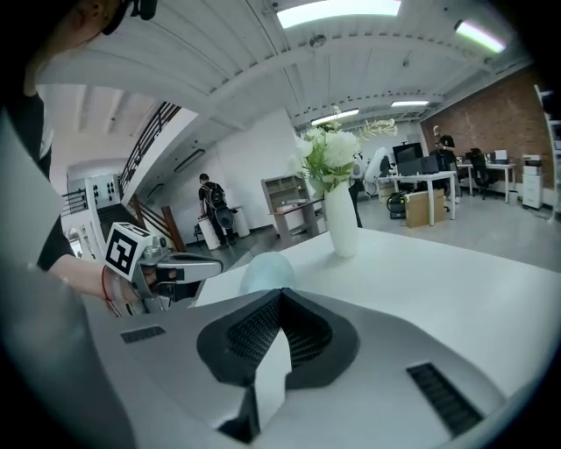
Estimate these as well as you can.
- Please report the distance between the lens and the spot at pixel (318, 181).
- 0.29m
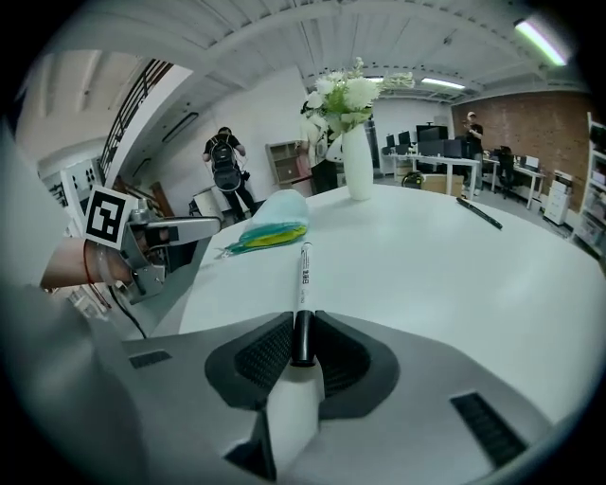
- Please report the distance between the lens and the spot at pixel (356, 161).
- 0.32m
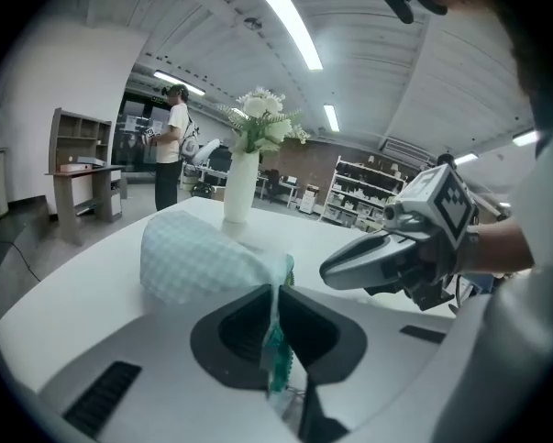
- Please report the distance between the lens and the spot at pixel (331, 165).
- 4.05m
